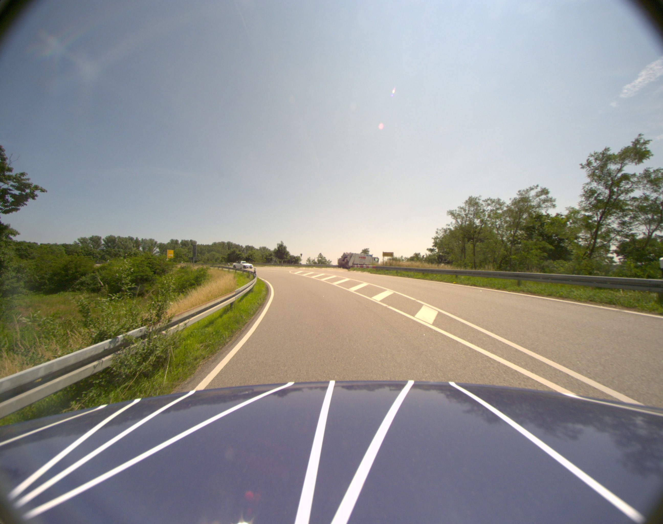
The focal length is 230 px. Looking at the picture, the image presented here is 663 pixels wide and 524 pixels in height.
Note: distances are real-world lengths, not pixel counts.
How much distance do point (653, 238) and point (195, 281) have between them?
31551 mm

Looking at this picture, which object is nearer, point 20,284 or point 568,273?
point 568,273

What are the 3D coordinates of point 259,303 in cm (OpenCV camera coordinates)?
(-305, 162, 966)

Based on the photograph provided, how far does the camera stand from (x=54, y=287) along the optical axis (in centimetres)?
4030

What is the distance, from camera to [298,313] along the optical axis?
768cm

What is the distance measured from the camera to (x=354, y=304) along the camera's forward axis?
28.9 ft

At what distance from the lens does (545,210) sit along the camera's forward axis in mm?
15803

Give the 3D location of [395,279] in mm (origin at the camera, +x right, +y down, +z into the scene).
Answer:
(4976, 1145, 18551)

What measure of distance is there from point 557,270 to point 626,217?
11.5 ft

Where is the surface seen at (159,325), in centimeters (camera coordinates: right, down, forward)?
(-268, 94, 360)

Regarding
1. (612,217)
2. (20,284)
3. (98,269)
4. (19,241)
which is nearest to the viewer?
(612,217)

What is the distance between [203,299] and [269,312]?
10.7 feet

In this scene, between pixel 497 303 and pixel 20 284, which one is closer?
pixel 497 303

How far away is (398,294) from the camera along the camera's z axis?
11002mm

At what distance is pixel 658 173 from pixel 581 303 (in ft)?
35.4

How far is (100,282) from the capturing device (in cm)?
3942

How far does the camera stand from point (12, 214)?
965 inches

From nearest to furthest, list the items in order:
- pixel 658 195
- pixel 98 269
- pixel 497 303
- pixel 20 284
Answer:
1. pixel 497 303
2. pixel 658 195
3. pixel 20 284
4. pixel 98 269

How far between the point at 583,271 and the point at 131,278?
154 feet

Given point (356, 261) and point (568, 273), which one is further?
point (356, 261)

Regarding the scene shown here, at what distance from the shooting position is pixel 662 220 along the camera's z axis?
1012cm

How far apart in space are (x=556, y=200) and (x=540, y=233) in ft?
8.45

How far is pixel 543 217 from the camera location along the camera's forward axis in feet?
55.6
